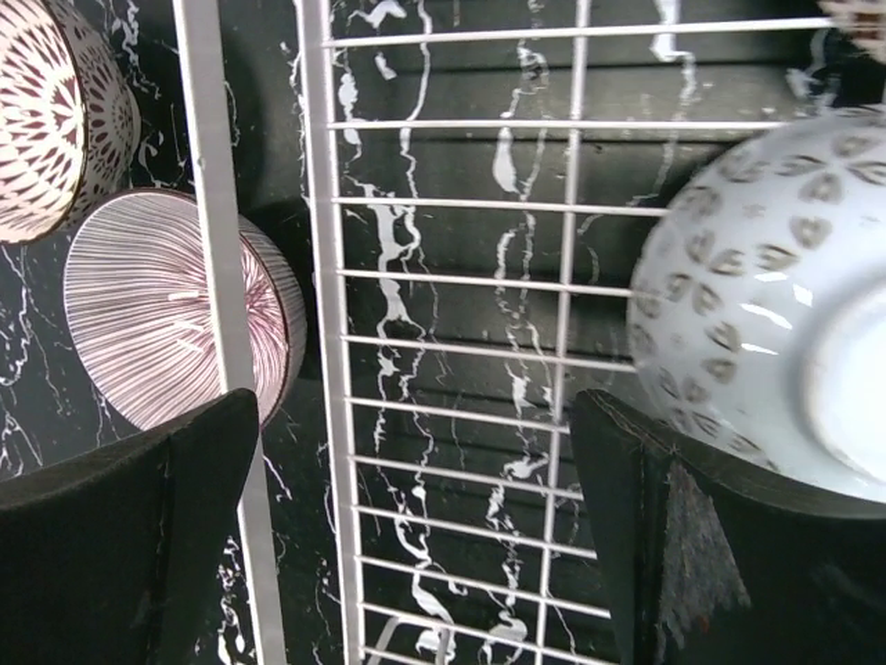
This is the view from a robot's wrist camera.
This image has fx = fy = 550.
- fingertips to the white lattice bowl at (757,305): 3.5 inches.
